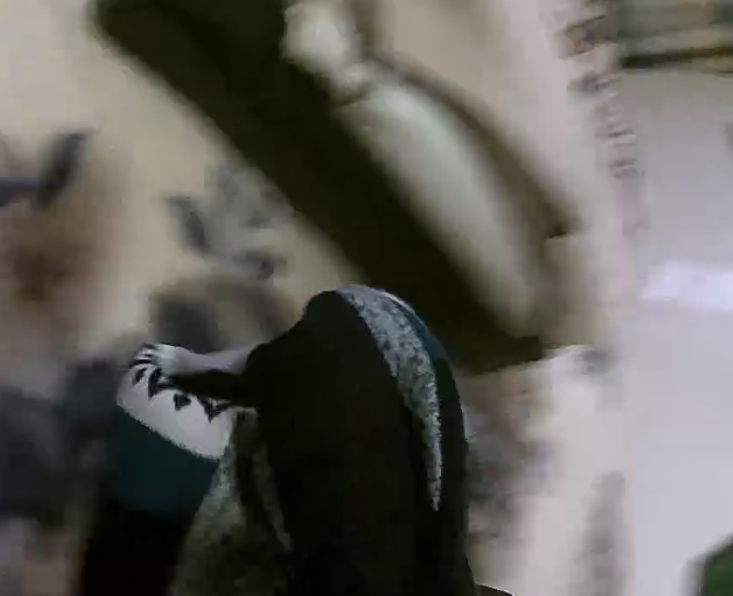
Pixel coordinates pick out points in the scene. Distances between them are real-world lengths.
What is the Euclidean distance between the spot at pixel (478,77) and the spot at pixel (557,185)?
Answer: 2.8in.
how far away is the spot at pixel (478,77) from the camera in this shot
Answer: 6.6in.
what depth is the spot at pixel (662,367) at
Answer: 34.4in.
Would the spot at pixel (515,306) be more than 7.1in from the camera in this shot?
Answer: Yes.
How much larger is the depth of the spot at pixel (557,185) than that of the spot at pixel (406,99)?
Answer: 1.9in.
